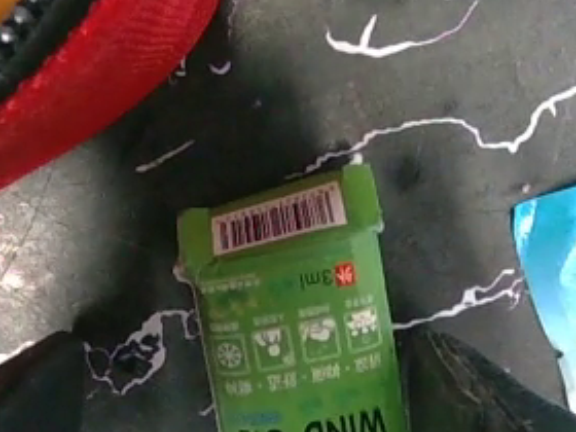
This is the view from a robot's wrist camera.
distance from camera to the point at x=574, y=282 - 152 mm
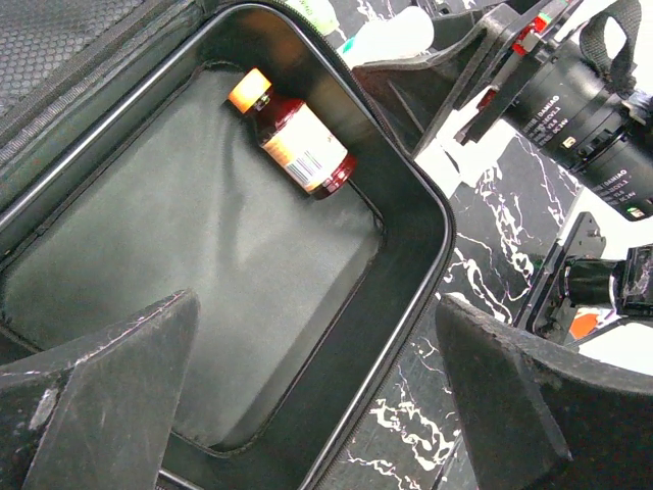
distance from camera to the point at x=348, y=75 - 253 mm
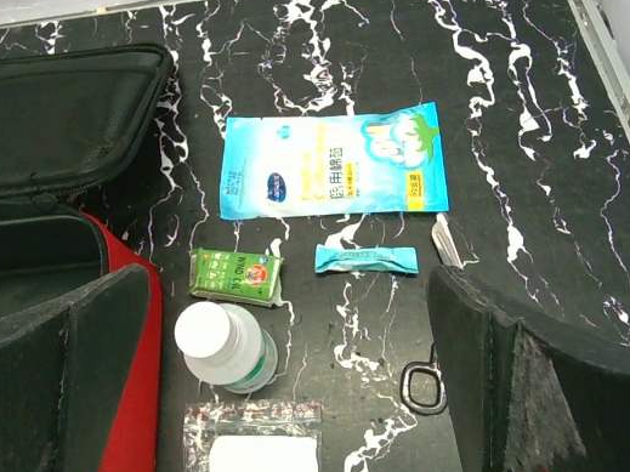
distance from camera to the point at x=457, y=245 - 354 mm
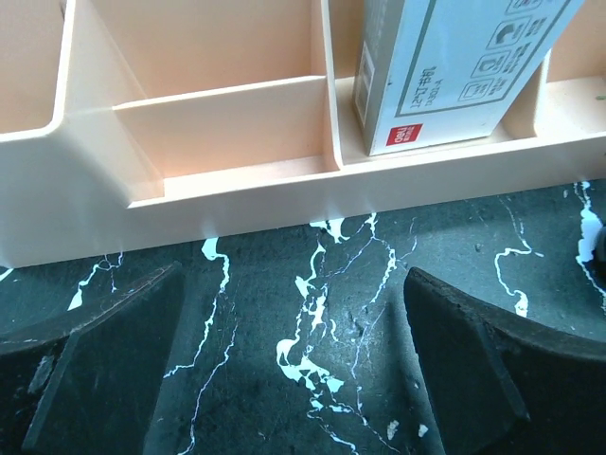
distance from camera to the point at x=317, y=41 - 139 mm
